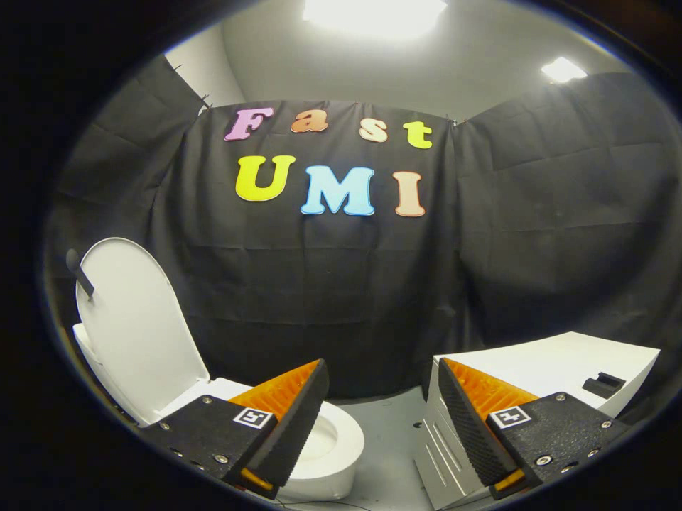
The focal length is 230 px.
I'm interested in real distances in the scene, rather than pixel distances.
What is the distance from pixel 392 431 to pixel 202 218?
143.0 centimetres

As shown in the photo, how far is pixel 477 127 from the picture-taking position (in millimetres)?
1040

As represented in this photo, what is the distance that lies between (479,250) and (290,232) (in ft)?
2.94

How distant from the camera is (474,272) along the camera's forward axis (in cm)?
96.3

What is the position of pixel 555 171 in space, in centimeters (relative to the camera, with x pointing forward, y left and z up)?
(58.9, -85.2, 43.0)

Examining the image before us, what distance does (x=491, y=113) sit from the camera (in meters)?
0.92

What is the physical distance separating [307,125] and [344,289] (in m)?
1.10

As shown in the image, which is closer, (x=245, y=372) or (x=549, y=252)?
(x=549, y=252)

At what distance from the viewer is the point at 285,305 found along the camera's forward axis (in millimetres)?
1012

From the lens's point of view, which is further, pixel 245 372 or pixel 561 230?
pixel 245 372

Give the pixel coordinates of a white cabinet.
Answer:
[553, 369]

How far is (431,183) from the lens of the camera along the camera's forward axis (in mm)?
1149

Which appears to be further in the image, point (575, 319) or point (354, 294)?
point (354, 294)

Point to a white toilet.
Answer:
(333,443)

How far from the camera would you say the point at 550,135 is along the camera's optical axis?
0.58 metres

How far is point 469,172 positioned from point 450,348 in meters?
1.13

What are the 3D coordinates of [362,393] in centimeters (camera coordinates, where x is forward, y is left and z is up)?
(102.6, -7.4, -83.4)

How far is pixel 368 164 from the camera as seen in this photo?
115.3 centimetres

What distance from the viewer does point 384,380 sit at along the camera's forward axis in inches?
41.25
